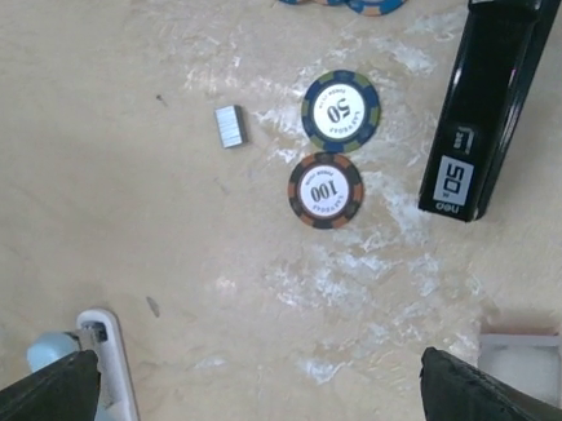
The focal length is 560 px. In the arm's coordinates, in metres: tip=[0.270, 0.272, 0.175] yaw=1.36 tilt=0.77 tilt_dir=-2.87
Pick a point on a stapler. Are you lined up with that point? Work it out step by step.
Stapler: pixel (514, 1)
Spot straight below the gripper: (384, 300)
Error right in the picture: about 0.056 m
Error up in the picture: about 0.118 m
Picture right, in the arm's axes = (cos(yaw), sin(yaw)) = (cos(1.36), sin(1.36)) = (0.209, 0.978)
Picture up, in the arm's axes = (-sin(yaw), cos(yaw)) = (-0.978, 0.209)
Move = error right * picture right + error up * picture up = 0.056 * (0.209, 0.978) + 0.118 * (-0.978, 0.209) = (-0.104, 0.079) m
Goal = tip + move = (0.270, 0.272) + (-0.104, 0.079) = (0.166, 0.351) m
Distance to move = sqrt((-0.104)^2 + 0.079^2) = 0.131 m
Lined up (within 0.02 m)? 0.131 >= 0.02, so no
